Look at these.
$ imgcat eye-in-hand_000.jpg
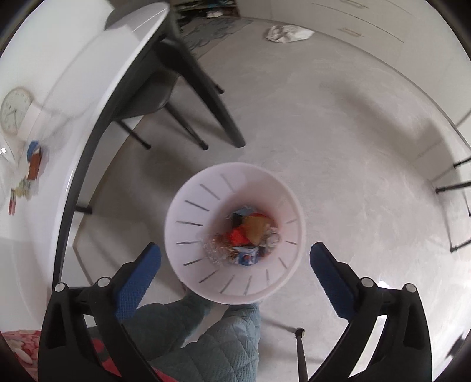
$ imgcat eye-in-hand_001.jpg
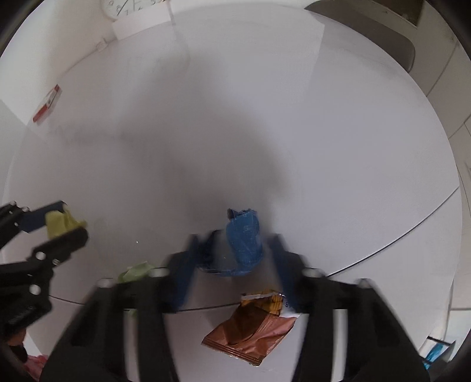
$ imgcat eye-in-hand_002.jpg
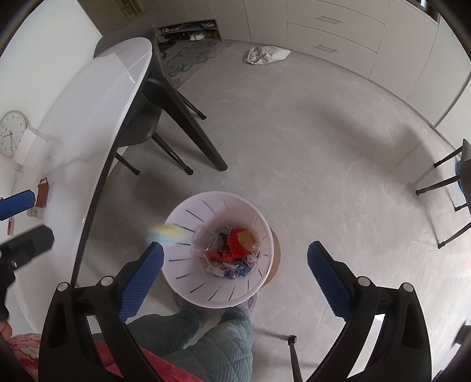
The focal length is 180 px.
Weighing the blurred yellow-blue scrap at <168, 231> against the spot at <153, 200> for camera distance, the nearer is the blurred yellow-blue scrap at <168, 231>.
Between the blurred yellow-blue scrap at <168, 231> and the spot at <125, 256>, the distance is 82.8 cm.
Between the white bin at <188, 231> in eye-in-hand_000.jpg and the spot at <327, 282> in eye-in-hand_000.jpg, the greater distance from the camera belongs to the white bin at <188, 231> in eye-in-hand_000.jpg.
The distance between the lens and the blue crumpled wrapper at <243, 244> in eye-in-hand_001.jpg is 10.9 cm.
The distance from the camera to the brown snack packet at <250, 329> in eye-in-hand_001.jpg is 9.8 cm.
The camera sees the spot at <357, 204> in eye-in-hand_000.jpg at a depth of 70.9 cm.
